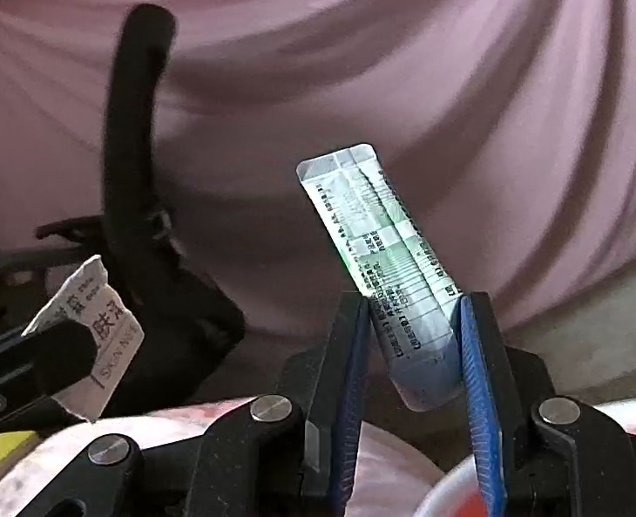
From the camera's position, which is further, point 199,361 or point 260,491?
point 199,361

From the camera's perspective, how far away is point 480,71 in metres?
1.003

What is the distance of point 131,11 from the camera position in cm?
63.4

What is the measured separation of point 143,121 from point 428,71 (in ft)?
1.936

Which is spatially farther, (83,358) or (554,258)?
(554,258)

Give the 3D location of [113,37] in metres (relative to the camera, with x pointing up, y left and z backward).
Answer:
(0.460, 0.468, -1.053)

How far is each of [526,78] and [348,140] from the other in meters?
0.401

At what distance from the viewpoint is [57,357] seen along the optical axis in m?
0.140

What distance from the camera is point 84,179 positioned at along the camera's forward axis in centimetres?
110.5

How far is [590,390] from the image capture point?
1.174 meters

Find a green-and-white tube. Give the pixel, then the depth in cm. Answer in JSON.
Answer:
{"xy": [382, 258], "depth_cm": 12.9}

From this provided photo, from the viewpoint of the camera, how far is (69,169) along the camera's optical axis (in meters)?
1.104

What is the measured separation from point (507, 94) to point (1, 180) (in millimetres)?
1170

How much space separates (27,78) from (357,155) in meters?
1.224

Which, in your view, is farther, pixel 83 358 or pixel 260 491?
pixel 83 358

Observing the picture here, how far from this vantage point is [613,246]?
3.442 ft

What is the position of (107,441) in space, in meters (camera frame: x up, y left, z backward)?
(-0.030, 0.034, -0.078)

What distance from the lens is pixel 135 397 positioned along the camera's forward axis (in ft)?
2.286
